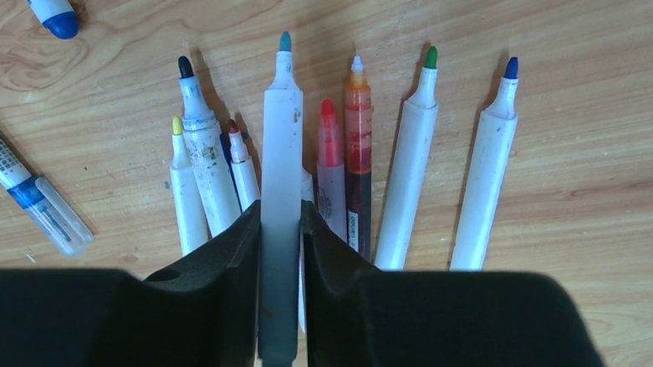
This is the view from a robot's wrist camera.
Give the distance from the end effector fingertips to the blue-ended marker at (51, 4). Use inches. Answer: The fingertips are 4.4 in from the blue-ended marker at (51, 4).
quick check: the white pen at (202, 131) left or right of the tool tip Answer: left
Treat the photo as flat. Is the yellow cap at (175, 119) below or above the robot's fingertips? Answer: The yellow cap at (175, 119) appears above the robot's fingertips in the photo.
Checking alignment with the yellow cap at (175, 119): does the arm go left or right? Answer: Left, that's it.
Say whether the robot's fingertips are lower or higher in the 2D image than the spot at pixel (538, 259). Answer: The robot's fingertips are higher in the 2D image.
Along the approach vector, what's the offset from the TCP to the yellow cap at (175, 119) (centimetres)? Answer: Close to 2.5 cm.
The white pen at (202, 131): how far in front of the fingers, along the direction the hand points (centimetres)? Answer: Something like 1.7 cm.
